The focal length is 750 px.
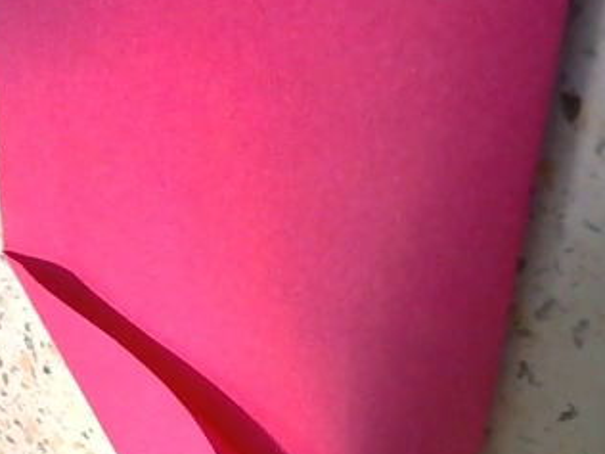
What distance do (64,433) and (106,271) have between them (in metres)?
0.052

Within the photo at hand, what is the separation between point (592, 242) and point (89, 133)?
0.072 m

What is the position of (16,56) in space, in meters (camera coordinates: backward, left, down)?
(-0.118, 0.041, -0.024)

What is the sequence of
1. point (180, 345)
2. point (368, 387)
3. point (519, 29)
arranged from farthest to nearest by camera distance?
point (180, 345), point (368, 387), point (519, 29)

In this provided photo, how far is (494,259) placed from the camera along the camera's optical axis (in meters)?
0.071

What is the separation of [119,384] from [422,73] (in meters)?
0.077

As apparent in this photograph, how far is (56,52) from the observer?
4.34 inches

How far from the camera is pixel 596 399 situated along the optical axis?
7.0 centimetres

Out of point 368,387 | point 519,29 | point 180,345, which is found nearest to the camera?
point 519,29

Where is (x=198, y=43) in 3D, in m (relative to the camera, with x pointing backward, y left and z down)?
(-0.090, 0.011, -0.020)

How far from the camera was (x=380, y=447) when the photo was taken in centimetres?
8.8

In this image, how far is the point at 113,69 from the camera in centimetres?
10.2

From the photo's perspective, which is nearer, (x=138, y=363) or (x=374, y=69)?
(x=374, y=69)

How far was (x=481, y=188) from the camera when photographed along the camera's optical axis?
0.231 feet

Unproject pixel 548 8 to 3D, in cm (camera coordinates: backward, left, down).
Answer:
(-6.2, -2.0, -1.8)

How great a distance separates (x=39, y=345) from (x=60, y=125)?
0.051m

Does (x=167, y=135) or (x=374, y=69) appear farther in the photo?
(x=167, y=135)

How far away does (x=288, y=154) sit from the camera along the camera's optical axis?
0.280ft

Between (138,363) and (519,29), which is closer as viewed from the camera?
(519,29)

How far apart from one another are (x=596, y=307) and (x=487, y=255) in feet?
0.038

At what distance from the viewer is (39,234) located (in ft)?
0.421

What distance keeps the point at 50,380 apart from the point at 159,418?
0.040 meters

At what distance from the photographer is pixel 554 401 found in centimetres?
7.3
